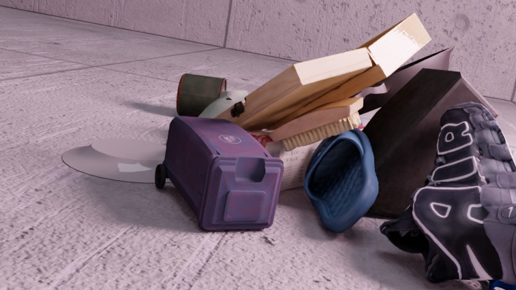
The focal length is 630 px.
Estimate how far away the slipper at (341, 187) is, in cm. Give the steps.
Edge pixels: (342, 133), (342, 232)
Real span across the view ≈ 12.0 cm
Apparent span = 232 − 133 = 99 px
Distance = focal length × real span ÷ apparent span = 630 × 12.0 ÷ 99 = 76.4 cm
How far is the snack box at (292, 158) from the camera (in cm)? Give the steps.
Edge pixels: (257, 139), (324, 139)
Real span across the view ≈ 9.5 cm
Apparent span = 324 − 257 = 67 px
Distance = focal length × real span ÷ apparent span = 630 × 9.5 ÷ 67 = 89.3 cm
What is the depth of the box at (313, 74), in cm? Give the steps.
Edge pixels: (216, 118), (426, 31)
Real span across the view ≈ 30.3 cm
Apparent span = √((426 − 216)² + (118 − 31)²) = 227 px
Distance = focal length × real span ÷ apparent span = 630 × 30.3 ÷ 227 = 84.1 cm
